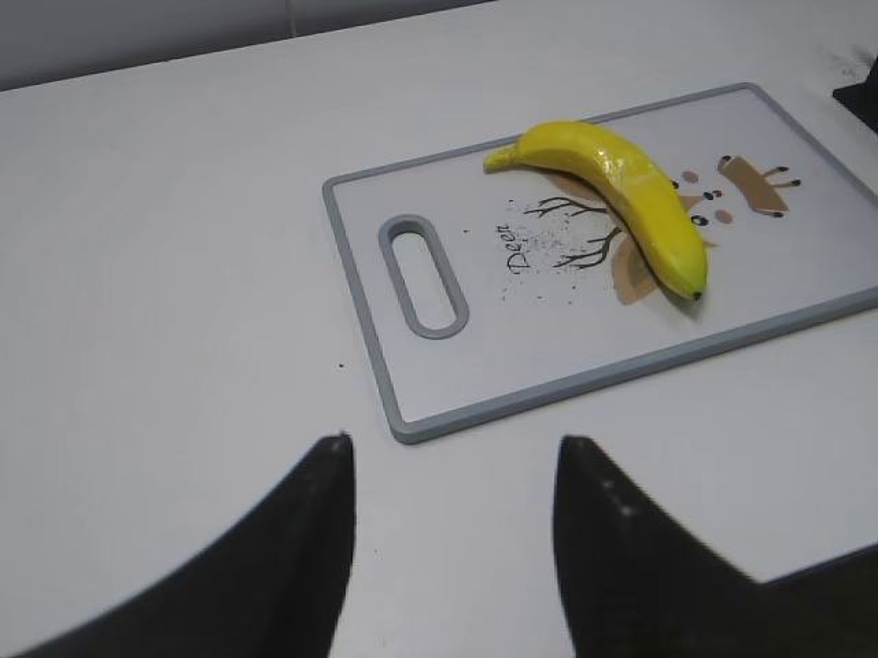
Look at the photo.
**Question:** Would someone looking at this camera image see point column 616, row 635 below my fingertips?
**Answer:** Yes.

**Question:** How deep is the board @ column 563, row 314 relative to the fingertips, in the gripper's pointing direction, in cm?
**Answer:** 28.7 centimetres.

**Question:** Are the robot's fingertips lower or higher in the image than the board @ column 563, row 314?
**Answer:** Lower.

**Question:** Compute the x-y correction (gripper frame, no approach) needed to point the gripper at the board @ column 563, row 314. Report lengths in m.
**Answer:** 0.070 metres to the right, then 0.076 metres down.

